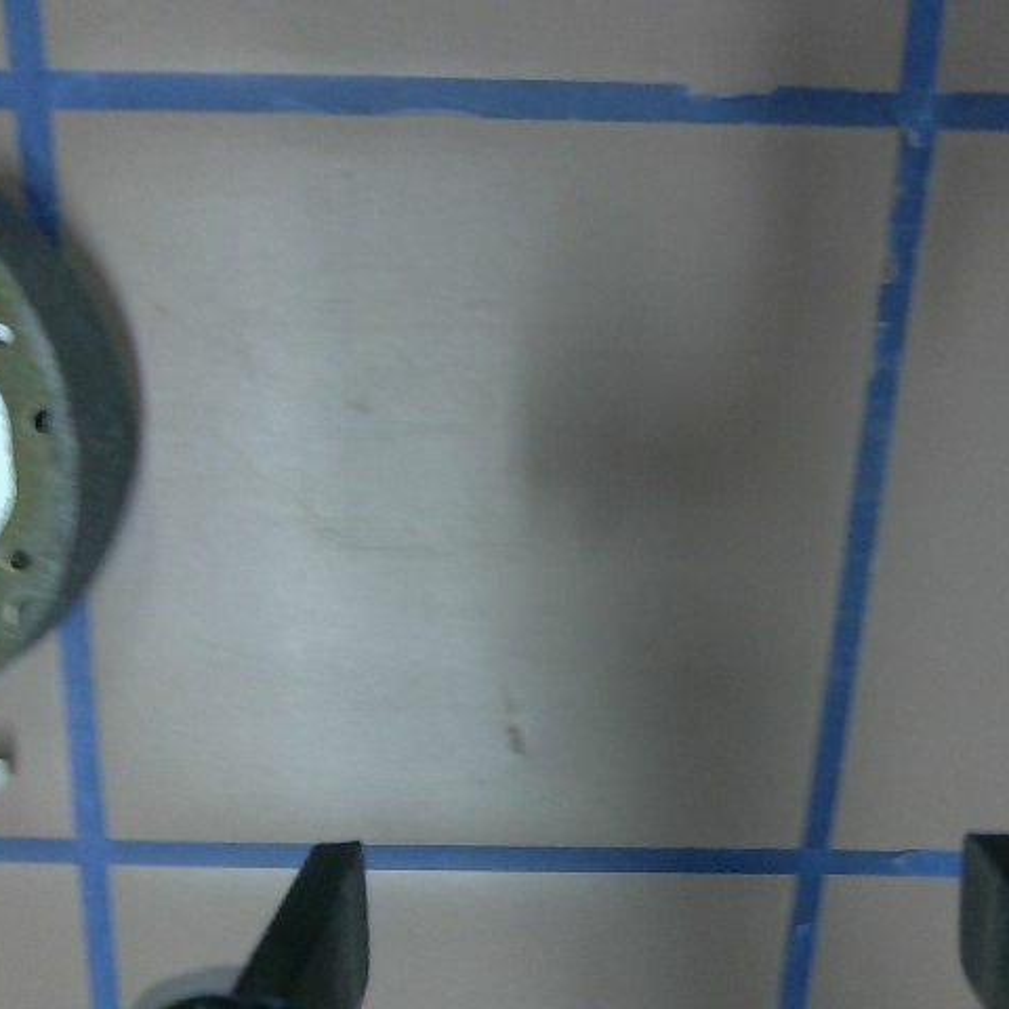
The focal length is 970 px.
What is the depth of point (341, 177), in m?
0.270
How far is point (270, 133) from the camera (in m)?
0.267
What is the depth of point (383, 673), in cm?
31.1
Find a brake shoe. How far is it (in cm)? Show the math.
Location: (9, 528)
Edges: (22, 211), (22, 654)
Size in pixels = 654 - 211 = 443 px
Real size ≈ 12.5 cm
Distance = focal length × real size / size in pixels = 970 × 12.5 / 443 = 27.4 cm
